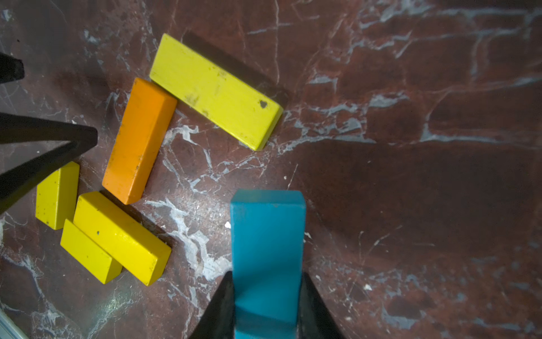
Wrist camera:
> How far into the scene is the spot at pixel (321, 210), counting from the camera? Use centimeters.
approx. 12.2 cm
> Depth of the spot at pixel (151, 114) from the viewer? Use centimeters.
approx. 13.3 cm
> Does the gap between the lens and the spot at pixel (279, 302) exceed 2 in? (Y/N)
Y
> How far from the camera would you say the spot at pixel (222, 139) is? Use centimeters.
approx. 13.5 cm
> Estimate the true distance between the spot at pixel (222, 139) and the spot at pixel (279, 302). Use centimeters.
approx. 9.8 cm
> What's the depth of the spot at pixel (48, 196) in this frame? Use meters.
approx. 0.176 m
